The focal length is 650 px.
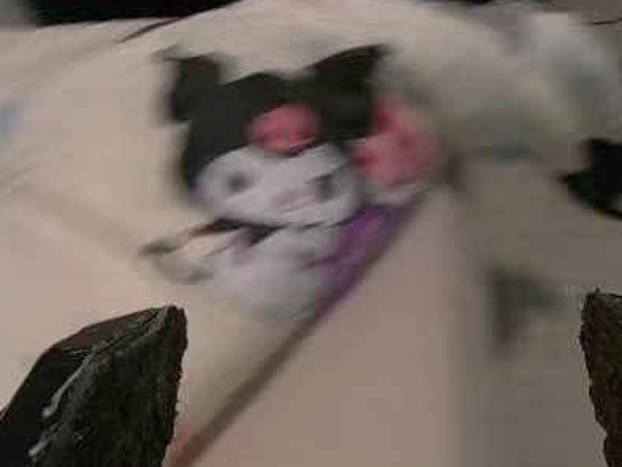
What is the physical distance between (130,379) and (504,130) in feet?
1.698

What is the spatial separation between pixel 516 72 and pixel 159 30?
1.003 feet

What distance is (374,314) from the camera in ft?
1.640

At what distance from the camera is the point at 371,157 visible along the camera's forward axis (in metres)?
0.490

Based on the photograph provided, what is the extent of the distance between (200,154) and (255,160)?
4.2cm

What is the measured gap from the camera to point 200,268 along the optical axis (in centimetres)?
43.0

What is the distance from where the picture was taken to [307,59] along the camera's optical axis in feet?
1.618

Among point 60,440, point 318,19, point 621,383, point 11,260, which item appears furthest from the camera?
point 318,19

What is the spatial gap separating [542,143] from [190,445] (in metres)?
0.398

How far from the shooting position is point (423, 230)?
551mm

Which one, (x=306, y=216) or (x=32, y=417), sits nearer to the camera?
(x=32, y=417)

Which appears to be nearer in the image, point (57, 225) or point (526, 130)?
point (57, 225)

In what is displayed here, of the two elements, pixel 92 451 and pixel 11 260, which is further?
pixel 11 260

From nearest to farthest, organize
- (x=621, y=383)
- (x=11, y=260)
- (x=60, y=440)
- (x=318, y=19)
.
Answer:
(x=60, y=440), (x=621, y=383), (x=11, y=260), (x=318, y=19)

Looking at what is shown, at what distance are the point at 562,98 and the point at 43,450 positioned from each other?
1.875 feet

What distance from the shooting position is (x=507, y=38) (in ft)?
1.763

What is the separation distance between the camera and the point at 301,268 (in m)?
0.449

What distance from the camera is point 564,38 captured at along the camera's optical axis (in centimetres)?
57.4

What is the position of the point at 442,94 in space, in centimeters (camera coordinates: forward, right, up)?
(51.0, 10.4, 10.9)

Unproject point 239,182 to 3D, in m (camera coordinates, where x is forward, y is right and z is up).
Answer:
(0.462, -0.051, 0.035)

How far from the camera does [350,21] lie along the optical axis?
50.5 cm

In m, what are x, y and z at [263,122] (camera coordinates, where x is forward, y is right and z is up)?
(0.482, -0.035, 0.081)

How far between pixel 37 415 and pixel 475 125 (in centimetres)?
51.0
